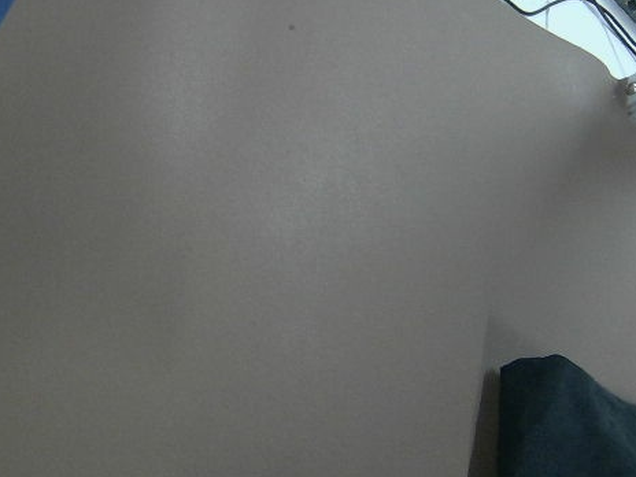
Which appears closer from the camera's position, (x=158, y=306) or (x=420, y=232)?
(x=158, y=306)

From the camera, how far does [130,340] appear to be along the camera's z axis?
232 mm

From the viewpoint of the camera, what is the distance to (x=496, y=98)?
390mm

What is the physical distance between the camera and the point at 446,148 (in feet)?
1.158

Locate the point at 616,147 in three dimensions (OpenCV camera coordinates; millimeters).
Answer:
(200, -61, 441)

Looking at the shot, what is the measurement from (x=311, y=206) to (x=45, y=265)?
12.1 cm

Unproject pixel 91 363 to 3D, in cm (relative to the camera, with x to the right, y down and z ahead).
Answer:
(-8.0, 4.5, 22.3)

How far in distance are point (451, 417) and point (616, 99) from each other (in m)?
0.277

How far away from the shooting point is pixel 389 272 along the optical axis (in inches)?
12.09

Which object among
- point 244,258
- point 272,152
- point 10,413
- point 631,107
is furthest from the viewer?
point 631,107

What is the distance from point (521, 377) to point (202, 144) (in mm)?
186

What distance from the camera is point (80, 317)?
0.225 m

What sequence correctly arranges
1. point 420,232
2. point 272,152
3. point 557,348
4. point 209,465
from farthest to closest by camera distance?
1. point 557,348
2. point 420,232
3. point 272,152
4. point 209,465

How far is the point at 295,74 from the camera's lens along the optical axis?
0.312 metres

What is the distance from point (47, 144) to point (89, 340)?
0.251ft

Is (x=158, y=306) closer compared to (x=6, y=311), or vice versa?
(x=6, y=311)

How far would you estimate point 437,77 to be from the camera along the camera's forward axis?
367 millimetres

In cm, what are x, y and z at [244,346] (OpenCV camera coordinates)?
(-3.0, 4.3, 25.6)

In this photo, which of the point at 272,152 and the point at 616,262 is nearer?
the point at 272,152

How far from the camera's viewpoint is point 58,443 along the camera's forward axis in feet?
0.688

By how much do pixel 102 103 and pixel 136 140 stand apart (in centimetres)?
2.0

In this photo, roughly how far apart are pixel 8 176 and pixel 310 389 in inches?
5.70

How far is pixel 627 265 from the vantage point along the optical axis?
407 millimetres
